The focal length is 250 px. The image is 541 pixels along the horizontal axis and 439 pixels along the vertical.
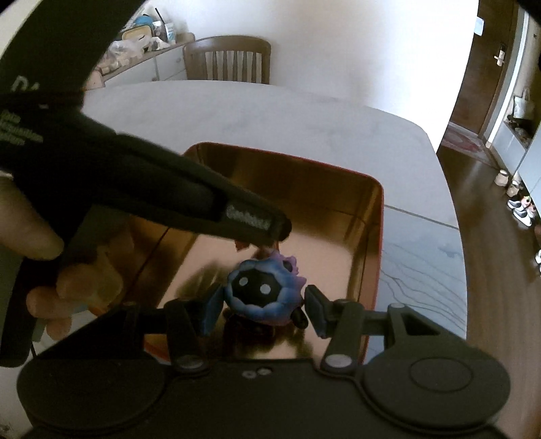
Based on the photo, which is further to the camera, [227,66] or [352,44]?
[227,66]

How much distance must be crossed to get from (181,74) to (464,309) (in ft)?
4.35

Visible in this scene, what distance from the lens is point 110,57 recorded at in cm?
64.4

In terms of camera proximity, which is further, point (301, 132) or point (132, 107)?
point (132, 107)

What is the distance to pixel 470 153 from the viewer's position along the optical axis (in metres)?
1.67

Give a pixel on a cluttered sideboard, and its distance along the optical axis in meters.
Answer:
[145,51], 0.801 meters

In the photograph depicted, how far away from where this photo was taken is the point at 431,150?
0.34 m

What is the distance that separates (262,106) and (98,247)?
15.58 inches

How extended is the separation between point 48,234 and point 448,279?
300 mm

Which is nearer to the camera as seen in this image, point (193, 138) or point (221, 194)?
point (221, 194)

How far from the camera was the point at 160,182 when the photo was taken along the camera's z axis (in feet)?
0.23

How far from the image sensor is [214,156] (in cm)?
23.7

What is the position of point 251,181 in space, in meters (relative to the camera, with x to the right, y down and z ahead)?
(-0.013, -0.050, 0.253)

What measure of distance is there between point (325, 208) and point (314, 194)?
1.9 cm

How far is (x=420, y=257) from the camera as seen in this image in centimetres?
21.8

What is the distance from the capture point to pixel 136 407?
0.04 meters

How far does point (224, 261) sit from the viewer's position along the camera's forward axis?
0.733 feet

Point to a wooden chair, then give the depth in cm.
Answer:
[228, 62], 98.8 cm

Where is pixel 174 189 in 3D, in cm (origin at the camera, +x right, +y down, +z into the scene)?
(-2.7, -1.2, 7.1)
